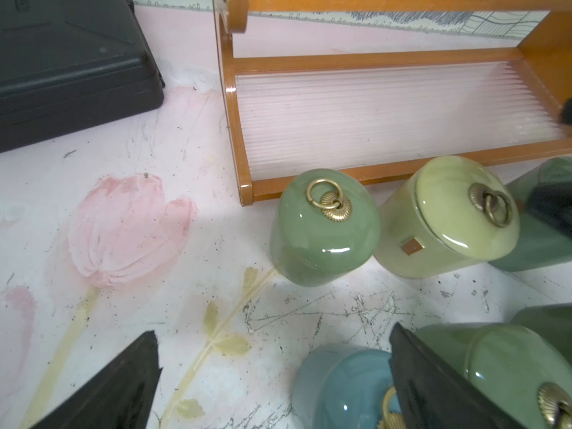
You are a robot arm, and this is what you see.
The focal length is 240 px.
(1) What's the range from the camera to the blue-grey canister located at 343,382?
1) 13 centimeters 2) 7 centimeters
Solution: 1
(2) Estimate, in the real 3D scene, the distance from the blue-grey canister located at 343,382 to point 48,367.
1) 11 centimeters 2) 42 centimeters 3) 21 centimeters 4) 5 centimeters
Solution: 3
(3) What is the true 3D distance from the flat black case located at 41,74 to point 537,149?
1) 54 centimeters 2) 77 centimeters 3) 26 centimeters 4) 38 centimeters
Solution: 1
(4) Depth estimate for point 245,199, please.
1) 45 centimeters 2) 22 centimeters
Solution: 2
(5) farther from camera: point 537,149 than the flat black case located at 41,74?
1) No 2) Yes
Solution: 2
(6) Report the depth difference of point 0,166 with respect to point 414,242.
1) 5 centimeters 2) 3 centimeters
Solution: 2
